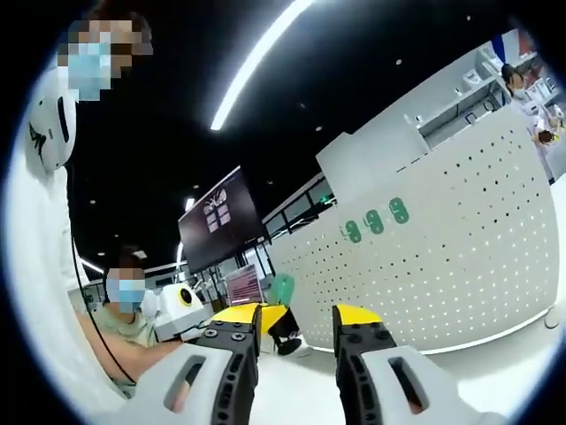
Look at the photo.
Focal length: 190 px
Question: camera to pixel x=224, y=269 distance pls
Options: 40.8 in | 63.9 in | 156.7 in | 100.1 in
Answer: 156.7 in

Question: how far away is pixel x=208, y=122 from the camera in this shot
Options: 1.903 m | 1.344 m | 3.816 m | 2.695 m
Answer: 1.903 m

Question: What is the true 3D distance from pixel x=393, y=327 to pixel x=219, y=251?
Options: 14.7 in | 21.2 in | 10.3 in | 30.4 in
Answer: 30.4 in

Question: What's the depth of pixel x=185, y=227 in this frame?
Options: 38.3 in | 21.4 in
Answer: 38.3 in

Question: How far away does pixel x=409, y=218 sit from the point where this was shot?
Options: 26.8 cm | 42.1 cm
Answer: 26.8 cm

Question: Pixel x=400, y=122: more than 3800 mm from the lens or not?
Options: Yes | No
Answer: No

